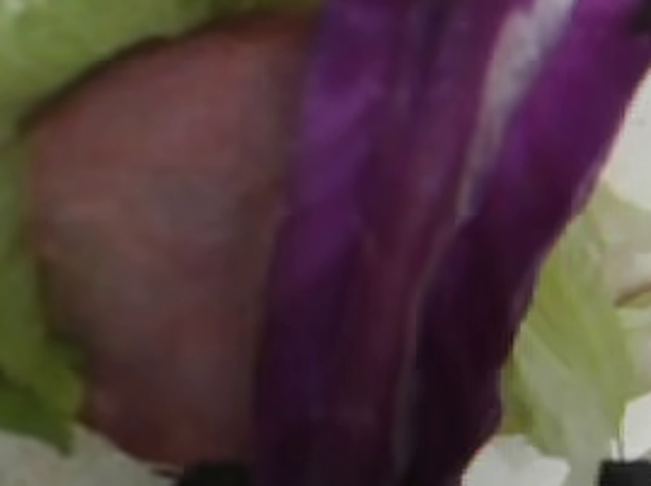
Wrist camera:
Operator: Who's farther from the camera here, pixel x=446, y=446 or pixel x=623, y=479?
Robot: pixel x=446, y=446
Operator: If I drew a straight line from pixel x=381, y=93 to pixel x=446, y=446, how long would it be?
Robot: around 40mm
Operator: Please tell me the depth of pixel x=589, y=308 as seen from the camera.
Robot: around 152mm
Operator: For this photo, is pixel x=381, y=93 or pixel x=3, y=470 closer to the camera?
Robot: pixel x=381, y=93
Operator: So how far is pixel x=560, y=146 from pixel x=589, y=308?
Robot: around 32mm
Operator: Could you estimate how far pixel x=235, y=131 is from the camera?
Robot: around 136mm
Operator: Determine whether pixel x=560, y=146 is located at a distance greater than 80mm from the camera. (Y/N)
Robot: Y
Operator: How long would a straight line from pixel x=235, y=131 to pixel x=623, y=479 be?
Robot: around 59mm
